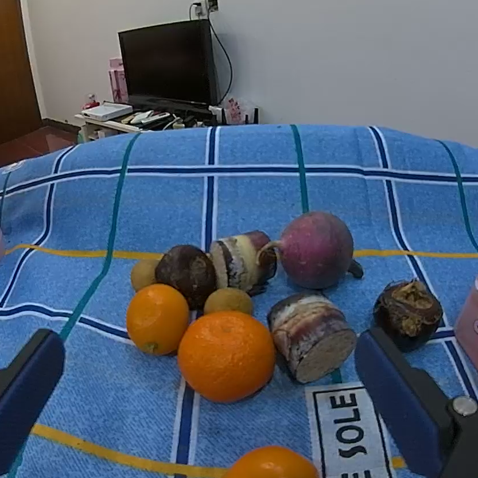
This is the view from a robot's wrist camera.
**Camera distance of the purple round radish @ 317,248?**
0.204 metres.

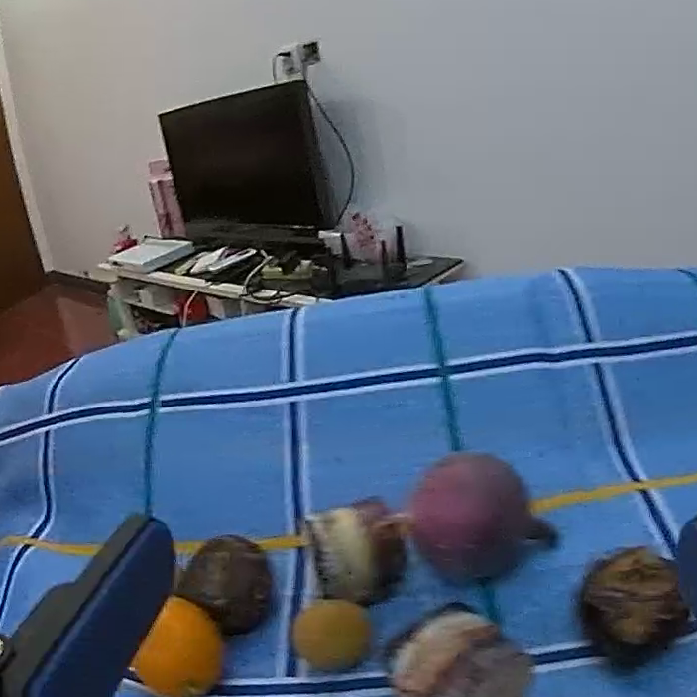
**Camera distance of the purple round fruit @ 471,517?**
0.216 metres.

